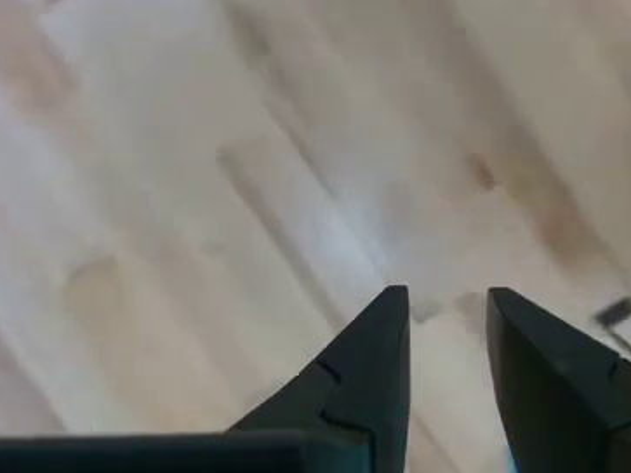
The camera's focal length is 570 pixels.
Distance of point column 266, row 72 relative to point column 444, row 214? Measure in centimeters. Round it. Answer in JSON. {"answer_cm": 14}
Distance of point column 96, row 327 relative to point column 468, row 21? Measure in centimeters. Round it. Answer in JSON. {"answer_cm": 30}
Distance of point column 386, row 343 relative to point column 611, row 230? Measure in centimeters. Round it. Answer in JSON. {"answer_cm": 13}
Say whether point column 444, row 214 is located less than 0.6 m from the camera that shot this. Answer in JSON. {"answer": true}
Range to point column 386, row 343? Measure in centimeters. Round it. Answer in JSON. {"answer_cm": 8}
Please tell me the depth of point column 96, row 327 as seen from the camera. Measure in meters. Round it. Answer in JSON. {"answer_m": 0.38}
